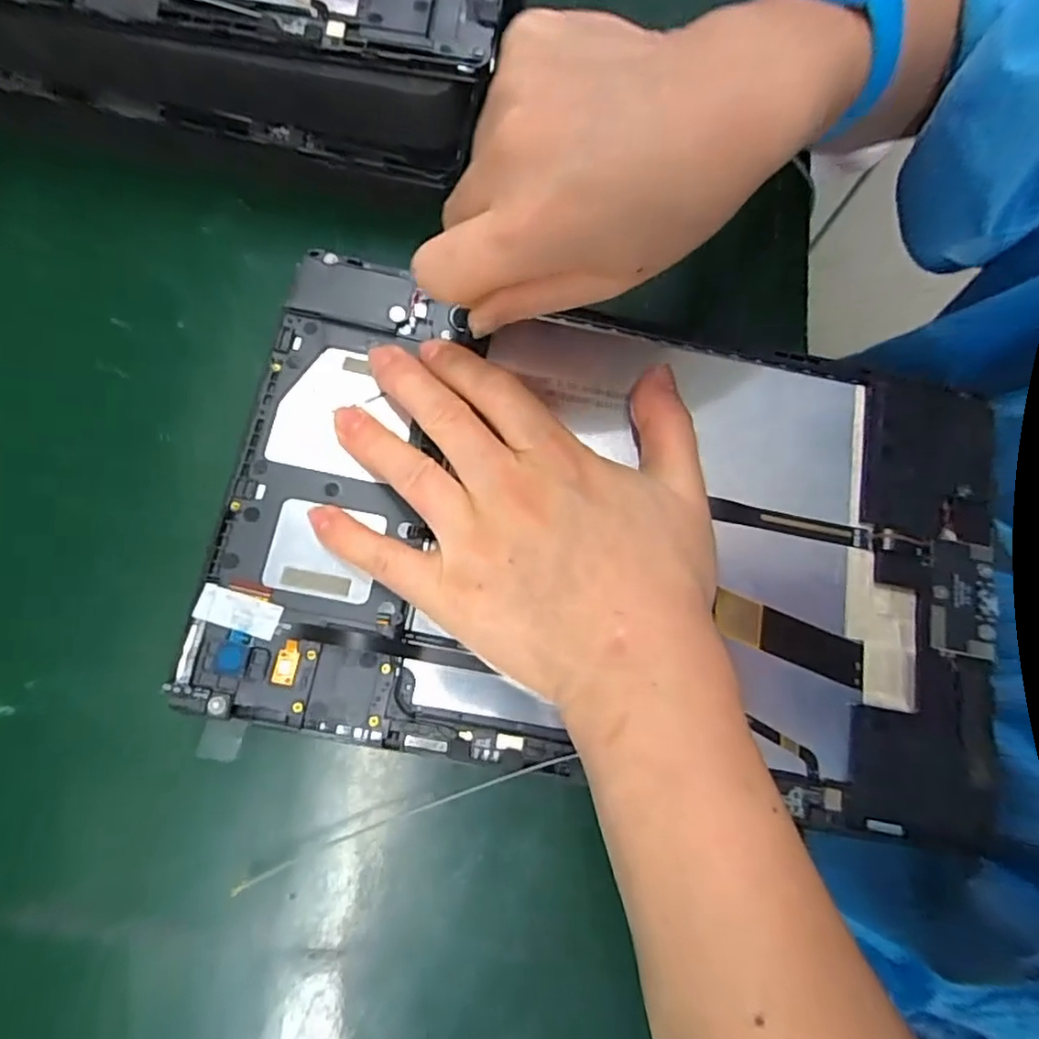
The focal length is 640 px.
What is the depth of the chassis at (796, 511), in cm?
20.1
